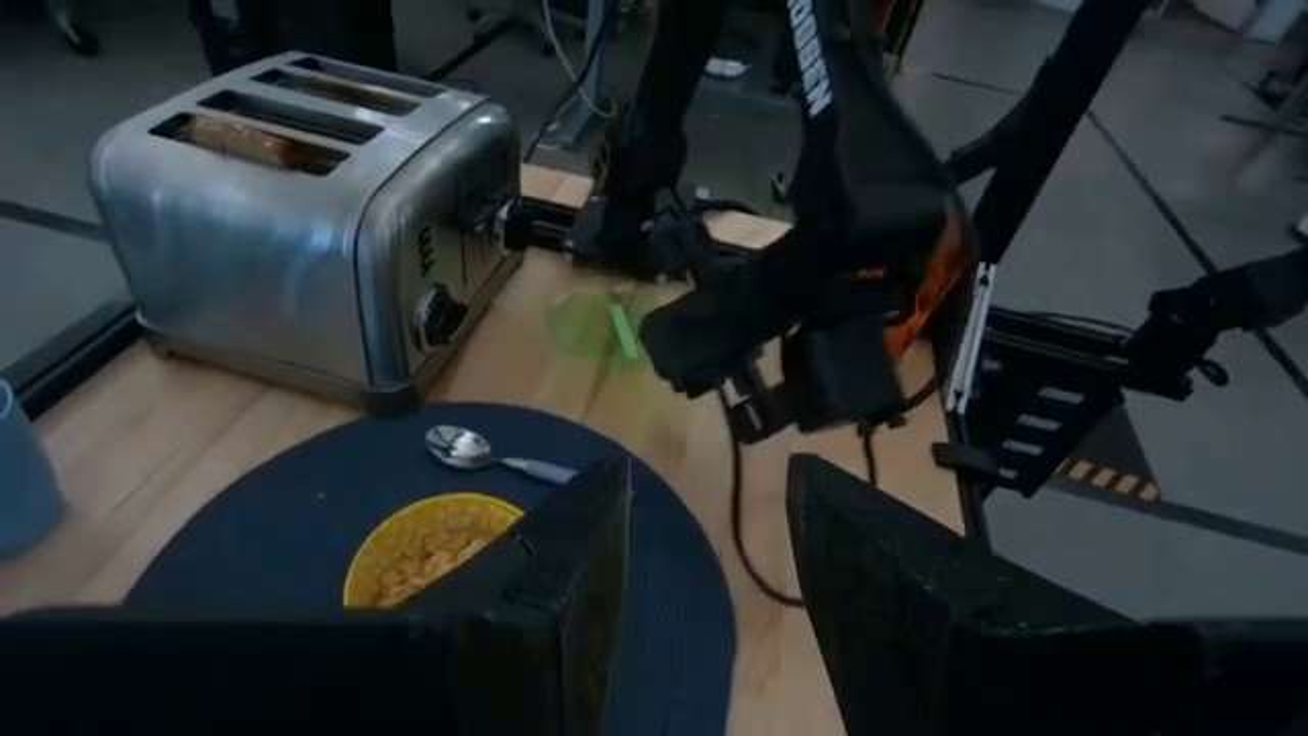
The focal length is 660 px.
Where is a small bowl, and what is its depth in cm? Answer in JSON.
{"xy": [442, 528], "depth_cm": 43.7}
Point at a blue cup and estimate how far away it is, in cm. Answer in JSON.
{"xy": [37, 512], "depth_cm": 41.9}
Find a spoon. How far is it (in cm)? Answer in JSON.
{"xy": [460, 448], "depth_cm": 51.8}
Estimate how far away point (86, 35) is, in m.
2.95
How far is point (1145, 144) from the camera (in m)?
4.12
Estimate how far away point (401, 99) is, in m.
0.56
